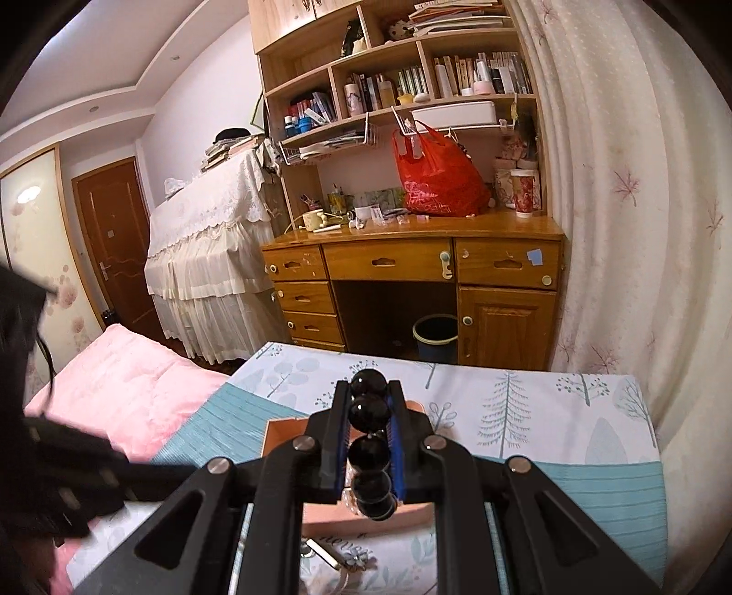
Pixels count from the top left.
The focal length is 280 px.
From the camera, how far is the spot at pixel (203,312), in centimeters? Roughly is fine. Around 146 centimeters
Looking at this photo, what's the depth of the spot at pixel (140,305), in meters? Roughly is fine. Around 2.49 meters
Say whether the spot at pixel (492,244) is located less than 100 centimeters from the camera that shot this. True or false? True
